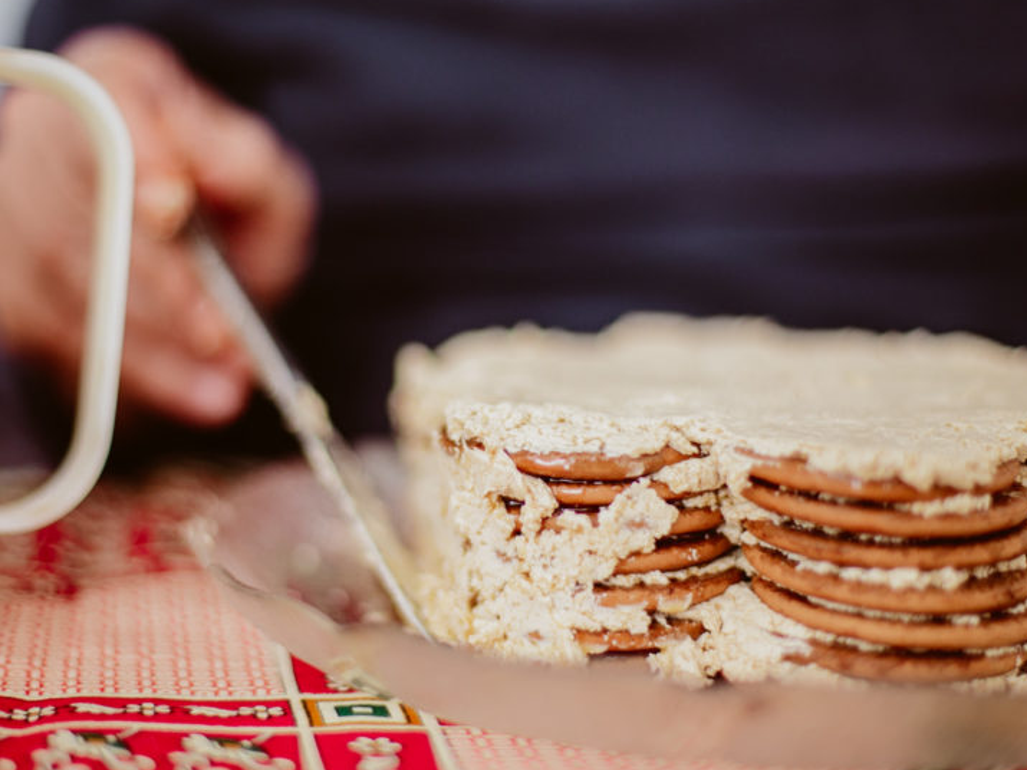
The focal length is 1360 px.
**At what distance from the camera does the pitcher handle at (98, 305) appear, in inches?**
I'd estimate 12.0 in.

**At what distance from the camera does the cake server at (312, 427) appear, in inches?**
I'd estimate 14.9 in.

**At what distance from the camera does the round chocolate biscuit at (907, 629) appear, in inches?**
I'd estimate 10.9 in.

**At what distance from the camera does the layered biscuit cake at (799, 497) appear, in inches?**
I'd estimate 11.2 in.

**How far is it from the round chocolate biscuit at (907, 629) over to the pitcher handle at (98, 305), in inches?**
Around 7.4 in, point to point.

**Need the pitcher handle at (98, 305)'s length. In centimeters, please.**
Maybe 9.9 cm.

